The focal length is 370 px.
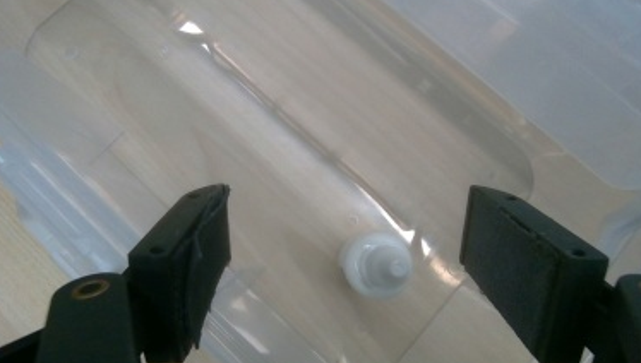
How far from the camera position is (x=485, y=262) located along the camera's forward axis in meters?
0.094

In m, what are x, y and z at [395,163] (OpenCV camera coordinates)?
(0.046, -0.011, 0.231)

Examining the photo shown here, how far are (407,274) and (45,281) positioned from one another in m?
0.211

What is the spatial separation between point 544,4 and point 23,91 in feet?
1.135

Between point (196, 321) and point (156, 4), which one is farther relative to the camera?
point (156, 4)

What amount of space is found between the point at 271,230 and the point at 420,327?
0.338ft

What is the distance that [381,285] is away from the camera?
0.218m

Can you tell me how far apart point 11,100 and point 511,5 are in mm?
331

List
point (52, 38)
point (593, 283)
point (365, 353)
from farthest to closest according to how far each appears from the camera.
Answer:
point (52, 38), point (365, 353), point (593, 283)

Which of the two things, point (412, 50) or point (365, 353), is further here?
point (412, 50)

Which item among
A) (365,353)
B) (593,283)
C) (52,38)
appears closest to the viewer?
(593,283)

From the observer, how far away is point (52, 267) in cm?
21.2

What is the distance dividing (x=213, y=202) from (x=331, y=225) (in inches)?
5.42

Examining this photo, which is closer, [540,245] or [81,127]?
[540,245]

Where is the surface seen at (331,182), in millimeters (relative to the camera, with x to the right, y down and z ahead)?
(7, 1, 227)

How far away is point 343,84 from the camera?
0.238 meters

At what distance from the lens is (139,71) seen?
0.234 metres

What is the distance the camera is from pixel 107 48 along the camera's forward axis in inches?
9.28

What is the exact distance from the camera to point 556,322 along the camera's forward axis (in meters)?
0.071

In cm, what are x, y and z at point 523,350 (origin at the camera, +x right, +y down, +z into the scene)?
(11.7, 9.7, 21.6)

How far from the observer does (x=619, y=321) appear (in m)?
0.062

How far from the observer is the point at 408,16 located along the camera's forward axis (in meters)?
0.249

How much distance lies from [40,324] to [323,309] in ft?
0.530
